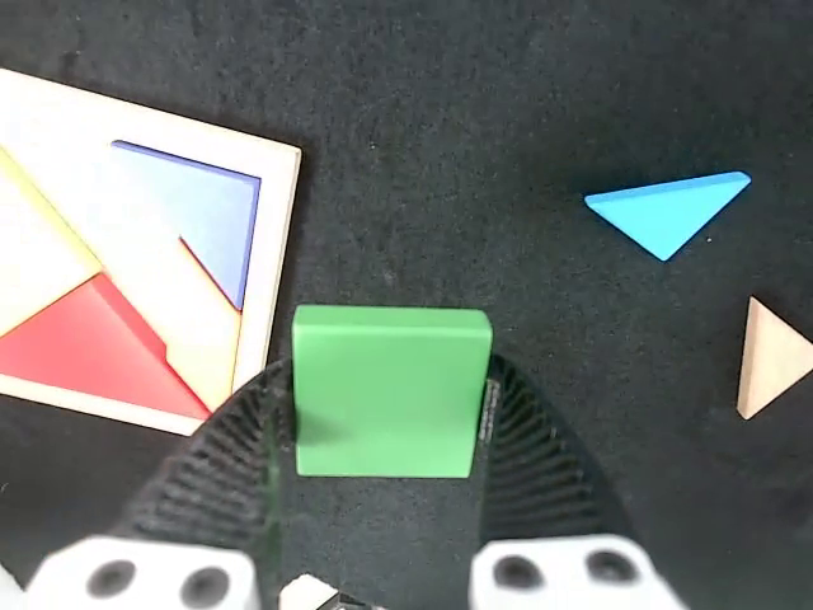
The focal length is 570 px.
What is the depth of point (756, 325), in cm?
20.4
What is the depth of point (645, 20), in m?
0.17
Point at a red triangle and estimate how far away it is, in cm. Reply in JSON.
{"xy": [89, 343], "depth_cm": 21.1}
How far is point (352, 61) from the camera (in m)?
0.18
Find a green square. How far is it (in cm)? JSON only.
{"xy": [388, 378], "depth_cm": 11.8}
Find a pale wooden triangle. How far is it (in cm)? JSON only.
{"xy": [778, 356], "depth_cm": 20.8}
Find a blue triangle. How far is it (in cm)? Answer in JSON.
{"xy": [658, 215], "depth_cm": 18.4}
